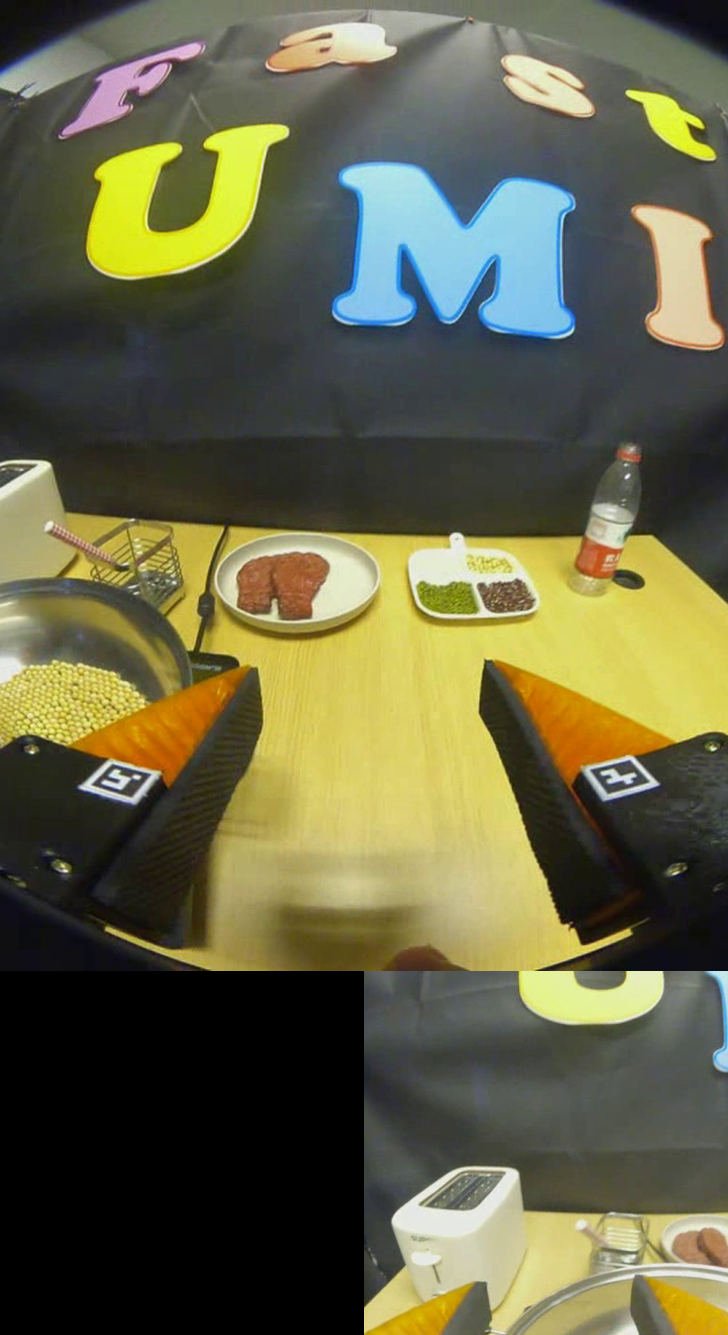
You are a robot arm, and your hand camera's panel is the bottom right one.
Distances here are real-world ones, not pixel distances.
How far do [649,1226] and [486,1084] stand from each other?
0.49m

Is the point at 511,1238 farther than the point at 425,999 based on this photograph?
No

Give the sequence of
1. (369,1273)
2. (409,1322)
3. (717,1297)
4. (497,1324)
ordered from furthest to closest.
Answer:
(369,1273) → (497,1324) → (717,1297) → (409,1322)

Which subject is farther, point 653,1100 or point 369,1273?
point 369,1273

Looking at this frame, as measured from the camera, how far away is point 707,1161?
0.61 metres

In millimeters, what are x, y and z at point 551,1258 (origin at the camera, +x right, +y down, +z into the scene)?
(10, 219, 525)

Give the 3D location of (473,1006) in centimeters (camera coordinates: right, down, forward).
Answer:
(-16.3, -36.9, 58.6)

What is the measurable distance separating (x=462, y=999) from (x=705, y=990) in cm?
54.8

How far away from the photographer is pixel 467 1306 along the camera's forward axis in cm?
11.6

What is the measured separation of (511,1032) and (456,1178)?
0.36m

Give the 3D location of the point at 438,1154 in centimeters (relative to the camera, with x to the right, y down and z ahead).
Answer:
(-25.9, 0.5, 69.4)

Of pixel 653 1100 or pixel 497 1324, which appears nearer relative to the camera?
pixel 497 1324

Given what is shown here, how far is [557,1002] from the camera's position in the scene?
0.57 metres

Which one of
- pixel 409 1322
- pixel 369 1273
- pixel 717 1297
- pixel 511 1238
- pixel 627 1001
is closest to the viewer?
pixel 409 1322

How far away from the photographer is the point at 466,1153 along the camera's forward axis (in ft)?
2.25

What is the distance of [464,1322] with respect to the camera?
0.10 m

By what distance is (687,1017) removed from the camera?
53.9 centimetres

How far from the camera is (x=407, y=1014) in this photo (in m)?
0.60

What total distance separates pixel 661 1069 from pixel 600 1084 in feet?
0.45

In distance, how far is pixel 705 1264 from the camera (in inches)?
17.36

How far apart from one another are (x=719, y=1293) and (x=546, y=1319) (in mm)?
188

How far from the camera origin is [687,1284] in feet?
0.90

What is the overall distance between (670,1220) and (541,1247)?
299 millimetres
